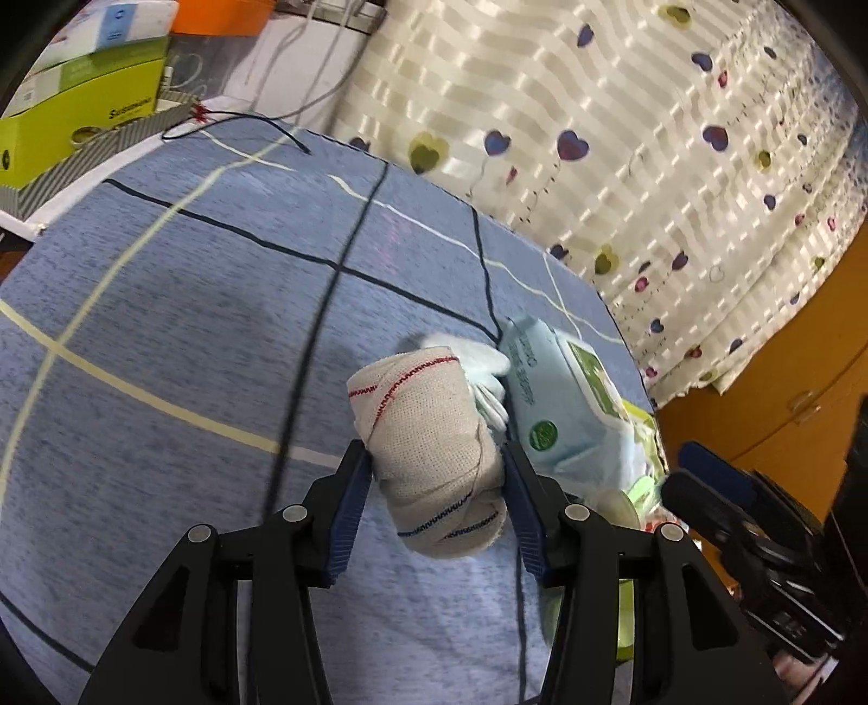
1. What does the beige cloth near (438, 466) measure across?
Approximately 4.2 centimeters.
